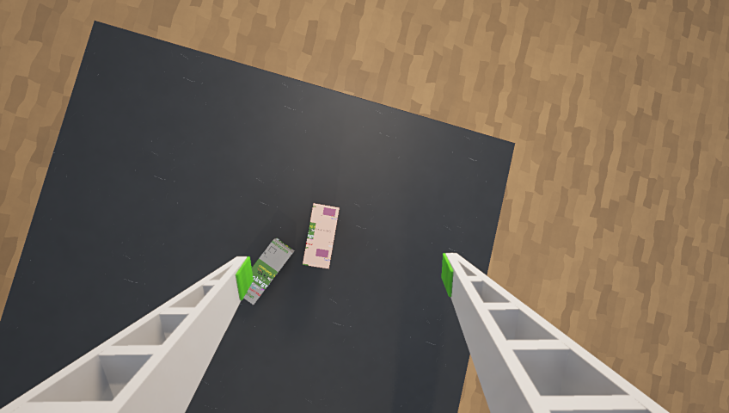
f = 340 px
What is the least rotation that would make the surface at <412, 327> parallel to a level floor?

0 degrees

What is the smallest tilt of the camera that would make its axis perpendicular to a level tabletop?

8 degrees

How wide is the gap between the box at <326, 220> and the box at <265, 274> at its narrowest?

0.023 metres

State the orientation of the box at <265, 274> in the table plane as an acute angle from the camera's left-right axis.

53 degrees

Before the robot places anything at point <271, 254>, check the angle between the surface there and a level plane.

0 degrees

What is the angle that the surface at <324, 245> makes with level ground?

0 degrees

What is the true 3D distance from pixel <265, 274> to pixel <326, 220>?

0.170 metres

